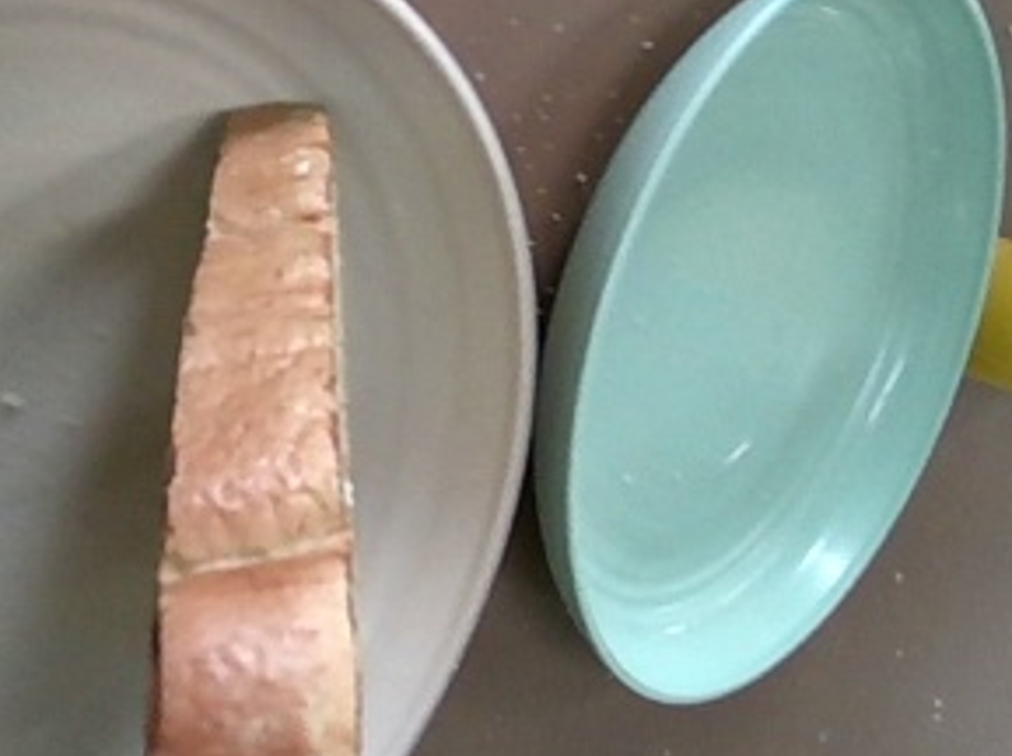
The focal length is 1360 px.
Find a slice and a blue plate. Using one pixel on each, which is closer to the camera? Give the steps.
Slice: at (253, 712), depth ≈ 11.2 cm
Blue plate: at (775, 274), depth ≈ 37.2 cm
Compare the depths: 11.2 < 37.2
Closer to the camera: slice
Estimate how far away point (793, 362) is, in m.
0.39
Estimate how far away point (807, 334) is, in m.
0.40
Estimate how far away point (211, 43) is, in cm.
21.2
